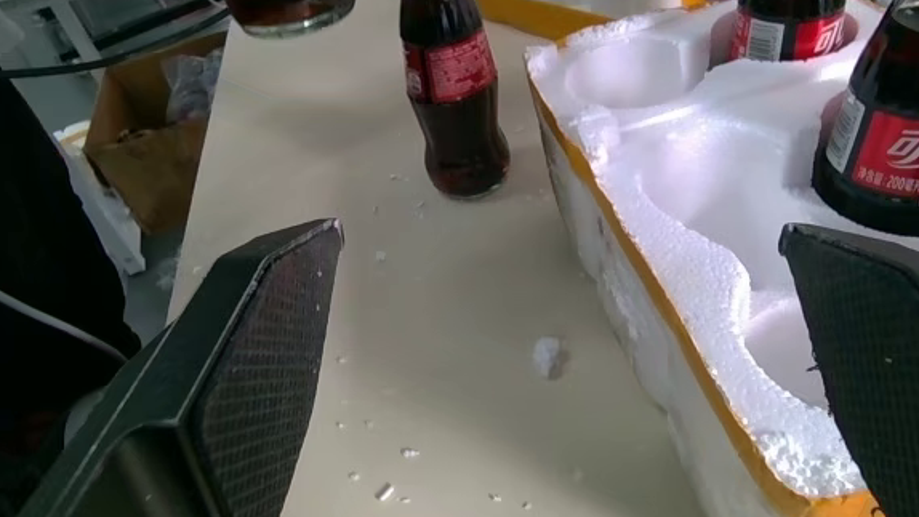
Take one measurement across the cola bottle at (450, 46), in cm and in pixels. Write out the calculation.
Physical span ≈ 4.7 cm
Edges: (404, 53), (486, 41)
Span in pixels = √((486 − 404)² + (53 − 41)²) = 83 px
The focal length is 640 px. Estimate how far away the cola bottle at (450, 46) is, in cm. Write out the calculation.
Distance from the camera = focal length × physical span / span in pixels = 640 × 4.7 / 83 = 36.2 cm
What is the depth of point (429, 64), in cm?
34.9
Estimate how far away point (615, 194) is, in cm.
24.8
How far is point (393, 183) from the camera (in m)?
0.43
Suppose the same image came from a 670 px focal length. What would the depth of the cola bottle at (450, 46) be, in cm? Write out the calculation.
Distance from the camera = focal length × physical span / span in pixels = 670 × 4.7 / 83 = 37.9 cm
